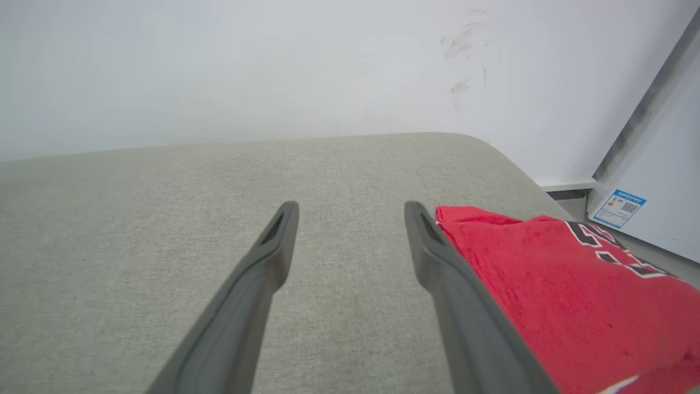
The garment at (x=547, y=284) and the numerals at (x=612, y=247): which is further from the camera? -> the numerals
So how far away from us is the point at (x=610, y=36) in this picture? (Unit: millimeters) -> approx. 536 millimeters
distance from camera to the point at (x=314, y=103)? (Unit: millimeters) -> approx. 569 millimeters
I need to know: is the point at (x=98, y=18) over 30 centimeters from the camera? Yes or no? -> yes
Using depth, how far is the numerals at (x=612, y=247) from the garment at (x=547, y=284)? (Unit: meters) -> approx. 0.107 meters
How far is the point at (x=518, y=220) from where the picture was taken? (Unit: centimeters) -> approx. 25.8 centimeters
